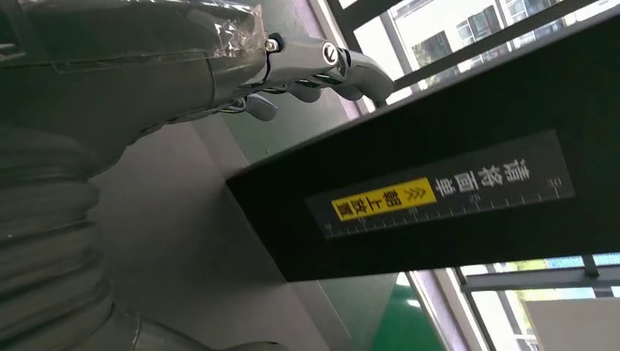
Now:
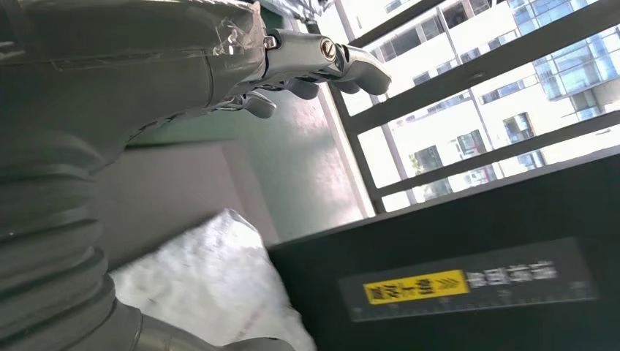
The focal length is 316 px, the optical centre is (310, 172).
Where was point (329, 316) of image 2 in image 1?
[304, 234]
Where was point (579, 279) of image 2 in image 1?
[556, 176]
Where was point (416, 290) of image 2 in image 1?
[384, 203]
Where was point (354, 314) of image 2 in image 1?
[324, 231]
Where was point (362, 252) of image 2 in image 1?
[325, 168]
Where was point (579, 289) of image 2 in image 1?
[555, 186]
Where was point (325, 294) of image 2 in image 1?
[297, 213]
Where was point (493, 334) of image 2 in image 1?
[464, 239]
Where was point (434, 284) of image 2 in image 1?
[402, 195]
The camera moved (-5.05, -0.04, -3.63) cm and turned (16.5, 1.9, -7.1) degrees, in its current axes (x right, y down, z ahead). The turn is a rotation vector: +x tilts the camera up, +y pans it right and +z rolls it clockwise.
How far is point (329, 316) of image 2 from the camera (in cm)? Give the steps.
Same point in image 1: (304, 234)
Lens distortion: small
With the camera's turn undone = (304, 234) rotated by (-16.5, -1.9, 7.1) degrees = (278, 335)
Disparity in x = 278 − 329 = -51 px
Pixels from centre = 278 − 310 = -32 px
Depth = (focal length × move right − pixels from centre × move ahead) / disparity = (316 × (-5.05) − (-32) × (-3.63)) / (-51) = (-1595.8 − 116.16) / (-51) = -1711.96 / (-51) = 33.6 cm
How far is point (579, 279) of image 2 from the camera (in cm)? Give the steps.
Same point in image 1: (556, 176)
Lens distortion: small
With the camera's turn undone = (556, 176) rotated by (-16.5, -1.9, 7.1) degrees = (546, 300)
Disparity in x = 546 − 579 = -33 px
Pixels from centre = 546 − 310 = 236 px
Depth = (focal length × move right − pixels from centre × move ahead) / disparity = (316 × (-5.05) − 236 × (-3.63)) / (-33) = (-1595.8 − (-856.68)) / (-33) = -739.12 / (-33) = 22.4 cm
